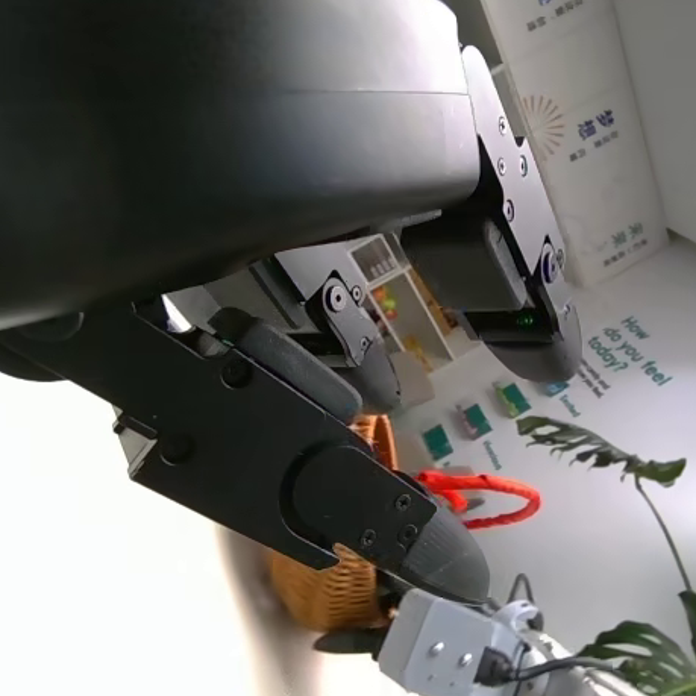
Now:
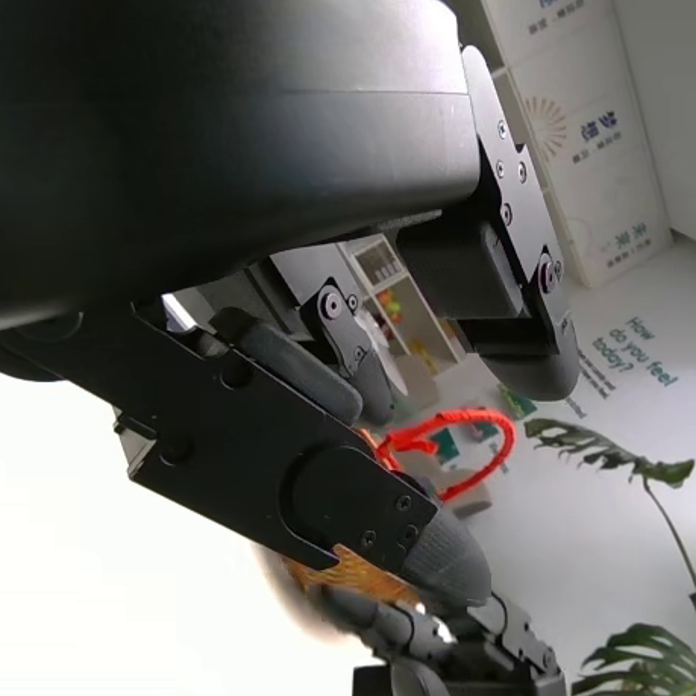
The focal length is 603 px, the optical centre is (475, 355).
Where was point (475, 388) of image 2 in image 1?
[469, 386]
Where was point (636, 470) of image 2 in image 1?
[627, 469]
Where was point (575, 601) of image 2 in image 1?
[566, 599]
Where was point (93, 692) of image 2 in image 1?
[51, 675]
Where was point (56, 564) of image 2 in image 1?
[18, 546]
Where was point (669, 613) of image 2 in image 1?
[658, 611]
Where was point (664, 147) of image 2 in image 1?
[662, 147]
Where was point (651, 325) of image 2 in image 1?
[646, 324]
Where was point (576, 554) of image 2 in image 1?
[568, 552]
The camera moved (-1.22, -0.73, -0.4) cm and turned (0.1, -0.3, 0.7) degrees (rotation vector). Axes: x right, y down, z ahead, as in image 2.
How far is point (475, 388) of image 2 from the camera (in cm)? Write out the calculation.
Match in image 1: (469, 386)
Lens distortion: small
Corrected for the turn = (469, 386) rotated by (-0.1, 0.3, -0.7) degrees = (473, 387)
Parallax in x = 473 - 475 = -2 px, too small to triangulate
Depth: about 406.0 cm
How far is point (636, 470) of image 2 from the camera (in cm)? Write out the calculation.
Match in image 1: (627, 469)
Lens distortion: small
Corrected for the turn = (627, 469) rotated by (-0.1, 0.3, -0.7) degrees = (632, 468)
Parallax in x = 632 - 636 = -4 px, too small to triangulate
Depth: about 209.9 cm
